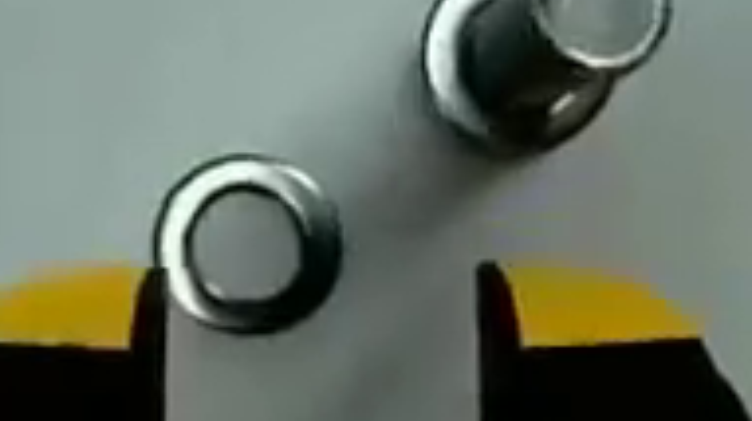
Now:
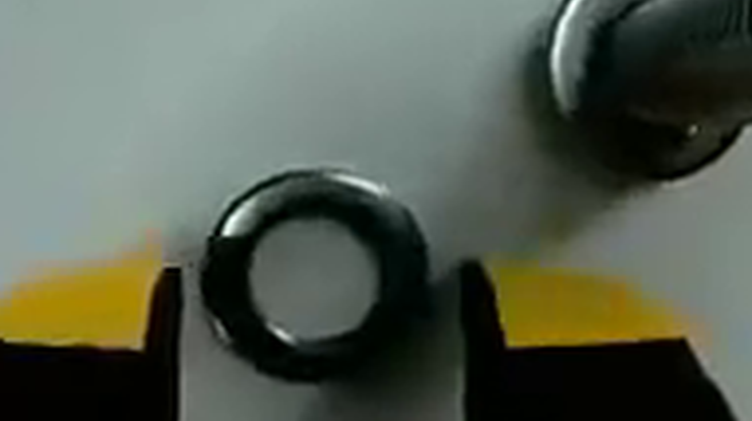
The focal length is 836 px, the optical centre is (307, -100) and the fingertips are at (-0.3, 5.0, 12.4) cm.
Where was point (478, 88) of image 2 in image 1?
[381, 78]
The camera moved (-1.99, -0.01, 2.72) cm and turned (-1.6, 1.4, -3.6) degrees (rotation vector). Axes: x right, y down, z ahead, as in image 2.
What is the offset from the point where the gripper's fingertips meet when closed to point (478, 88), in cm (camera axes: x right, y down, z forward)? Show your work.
Match in image 1: (381, 78)
Lens distortion: small
With the camera's turn undone = (381, 78) rotated by (1.6, -1.4, 3.6) degrees = (350, 57)
Parallax in x = 350 - 478 = -128 px
Pixels from centre = 350 - 307 = 43 px
Depth = (focal length × move right - pixels from centre × move ahead) / parallax = (836 × (-1.99) - 43 × 2.72) / (-128) = (-1663.64 - 116.96) / (-128) = -1780.6 / (-128) = 13.9 cm
Right of the camera = (x - centre x) × depth / focal length = (478 - 307) × 13.9 / 836 = 2.8 cm
Down from the camera = (y - centre y) × depth / focal length = (88 - (-100)) × 13.9 / 836 = 3.1 cm
Offset = (right, down, depth) - fingertips = (2.8, 3.1, 13.9) - (-0.3, 5.0, 12.4) = (3.1, -1.9, 1.5) cm
Is that point where the fingertips would close? no
